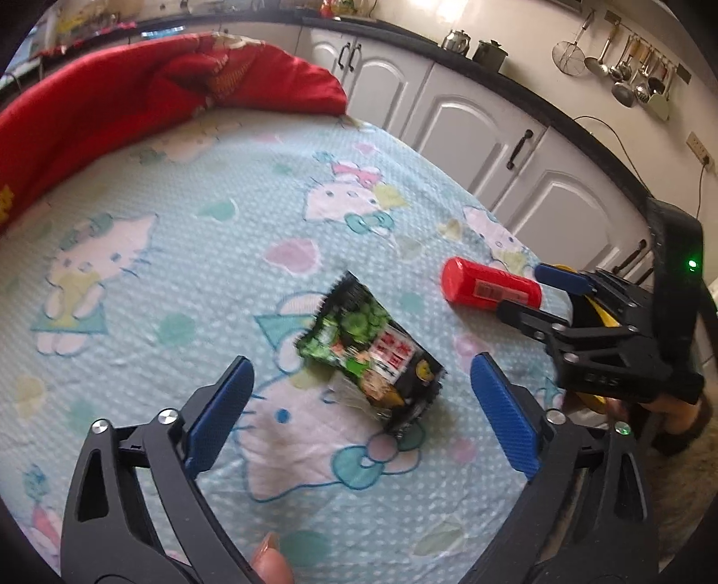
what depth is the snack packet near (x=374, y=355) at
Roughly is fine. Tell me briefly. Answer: Maybe 14 cm.
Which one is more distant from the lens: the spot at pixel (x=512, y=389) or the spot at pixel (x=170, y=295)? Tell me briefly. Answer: That's the spot at pixel (x=170, y=295).
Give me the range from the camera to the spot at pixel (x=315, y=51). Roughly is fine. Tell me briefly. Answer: Maybe 93 cm.
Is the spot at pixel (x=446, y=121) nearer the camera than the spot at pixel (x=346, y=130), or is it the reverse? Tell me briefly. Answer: The spot at pixel (x=346, y=130) is nearer.
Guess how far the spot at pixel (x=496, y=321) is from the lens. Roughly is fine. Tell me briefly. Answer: Somewhere near 20 cm.
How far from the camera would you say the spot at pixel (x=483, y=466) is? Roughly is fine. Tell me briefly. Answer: It's 13 cm away.
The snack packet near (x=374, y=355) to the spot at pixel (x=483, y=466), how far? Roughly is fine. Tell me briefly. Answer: Around 10 cm, point to point.
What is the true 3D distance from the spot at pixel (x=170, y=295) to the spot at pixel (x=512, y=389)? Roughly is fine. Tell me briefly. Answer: Roughly 17 cm.
